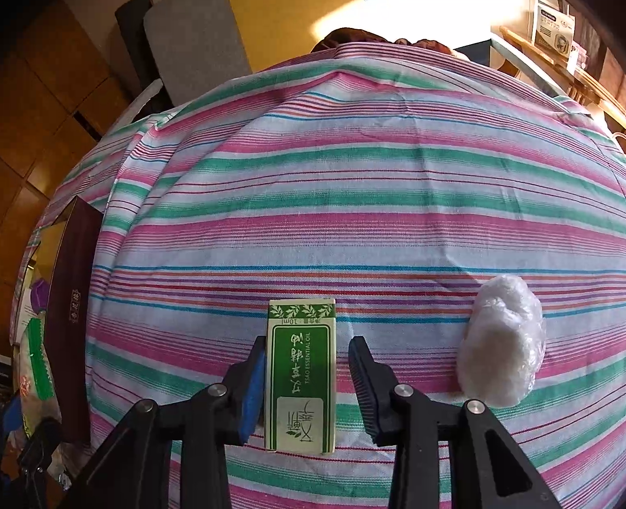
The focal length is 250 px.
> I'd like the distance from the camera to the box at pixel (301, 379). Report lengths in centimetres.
Looks like 9.6 cm.
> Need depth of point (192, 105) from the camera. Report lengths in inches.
It's about 10.1 in away.
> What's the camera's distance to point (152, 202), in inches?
Its depth is about 8.3 in.
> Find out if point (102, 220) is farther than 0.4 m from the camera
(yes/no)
No
